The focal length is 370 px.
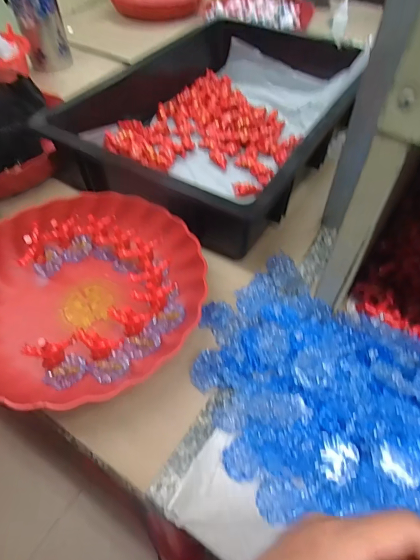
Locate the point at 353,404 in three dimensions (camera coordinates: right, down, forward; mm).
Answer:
(110, 96, 285)

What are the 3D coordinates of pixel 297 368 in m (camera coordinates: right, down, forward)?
(0.074, 0.075, 0.315)

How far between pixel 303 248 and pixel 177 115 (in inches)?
12.55

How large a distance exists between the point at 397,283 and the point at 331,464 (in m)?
0.178

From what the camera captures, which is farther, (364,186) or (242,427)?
(242,427)

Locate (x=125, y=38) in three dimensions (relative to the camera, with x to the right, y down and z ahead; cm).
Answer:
(-21.7, -61.8, 95.1)

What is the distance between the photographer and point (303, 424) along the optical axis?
0.292 metres

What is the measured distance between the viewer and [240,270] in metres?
0.432

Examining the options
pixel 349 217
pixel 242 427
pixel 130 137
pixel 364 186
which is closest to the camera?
pixel 364 186

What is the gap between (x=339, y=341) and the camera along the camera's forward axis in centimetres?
32.4

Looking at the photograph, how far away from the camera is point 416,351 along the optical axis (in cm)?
31.8

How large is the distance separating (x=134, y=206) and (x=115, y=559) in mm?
862

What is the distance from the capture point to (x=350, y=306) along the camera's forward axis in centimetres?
37.6

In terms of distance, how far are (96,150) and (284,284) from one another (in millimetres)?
261

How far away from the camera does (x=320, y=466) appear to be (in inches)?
11.04

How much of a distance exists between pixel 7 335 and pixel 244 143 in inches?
15.42

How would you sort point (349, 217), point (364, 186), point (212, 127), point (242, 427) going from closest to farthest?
point (364, 186) < point (349, 217) < point (242, 427) < point (212, 127)

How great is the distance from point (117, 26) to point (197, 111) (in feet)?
1.760

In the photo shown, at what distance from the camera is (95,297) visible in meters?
0.396

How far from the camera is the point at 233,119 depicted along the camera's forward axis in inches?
22.11

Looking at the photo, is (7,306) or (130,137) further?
(130,137)

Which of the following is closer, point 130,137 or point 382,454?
point 382,454

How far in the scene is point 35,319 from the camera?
384 mm
